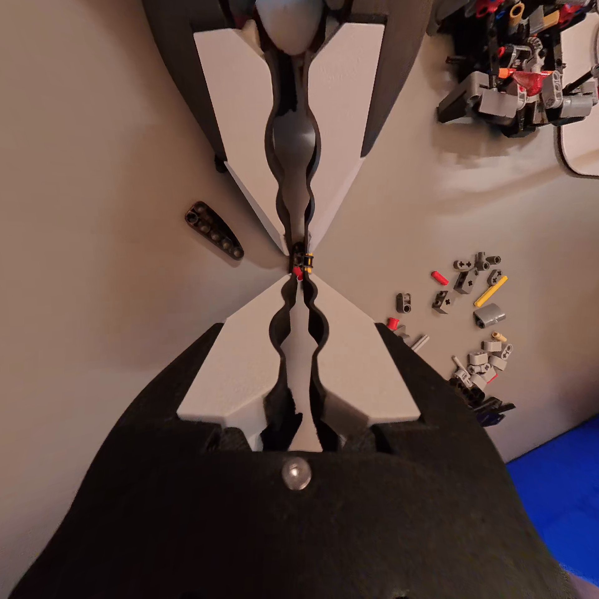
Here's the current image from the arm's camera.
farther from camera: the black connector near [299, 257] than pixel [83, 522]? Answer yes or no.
Yes.

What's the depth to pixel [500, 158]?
Approximately 21.5 cm.

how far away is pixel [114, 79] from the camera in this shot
Approximately 13.9 cm.

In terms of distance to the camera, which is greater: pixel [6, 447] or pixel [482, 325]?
Pixel [482, 325].

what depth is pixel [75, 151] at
Approximately 13.5 cm.

